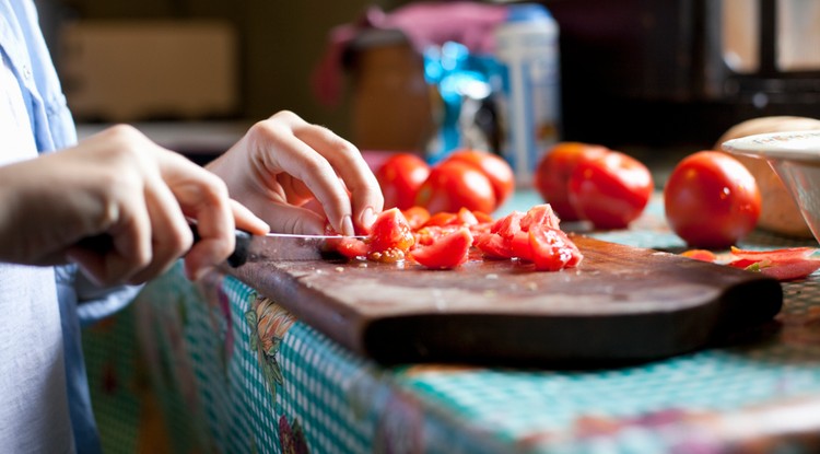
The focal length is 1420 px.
How far back from the lens is the black knife handle at pixel (234,257)?
=> around 86.3 cm
Give the depth of the chopped tomato piece at pixel (445,251) relative to the camera.
=> around 88.8 cm
Can you see whether the wooden cutting board or the whole tomato at pixel (712,200) is farther from the camera?
=> the whole tomato
Where along the depth axis is the knife at pixel (255,245), counting from the camera?
=> around 88.0 cm
distance from camera to pixel (67,219)?
=> around 73.7 cm
How far off is pixel (500,179) from the knife at pixel (255,245)?
=> around 47.7 cm
